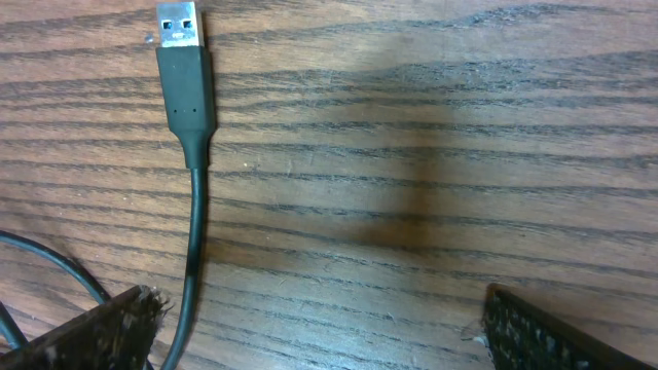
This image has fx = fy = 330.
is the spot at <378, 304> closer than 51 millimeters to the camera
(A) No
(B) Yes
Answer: (A)
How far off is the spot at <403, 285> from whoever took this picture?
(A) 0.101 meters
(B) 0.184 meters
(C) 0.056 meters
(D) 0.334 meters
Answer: (A)
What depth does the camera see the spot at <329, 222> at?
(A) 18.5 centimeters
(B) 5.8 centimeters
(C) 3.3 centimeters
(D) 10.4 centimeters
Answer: (D)
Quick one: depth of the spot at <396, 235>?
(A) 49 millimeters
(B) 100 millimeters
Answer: (B)
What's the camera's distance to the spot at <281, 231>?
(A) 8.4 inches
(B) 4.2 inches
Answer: (B)
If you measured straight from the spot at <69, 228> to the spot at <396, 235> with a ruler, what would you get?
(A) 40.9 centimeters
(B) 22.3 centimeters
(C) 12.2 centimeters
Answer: (C)
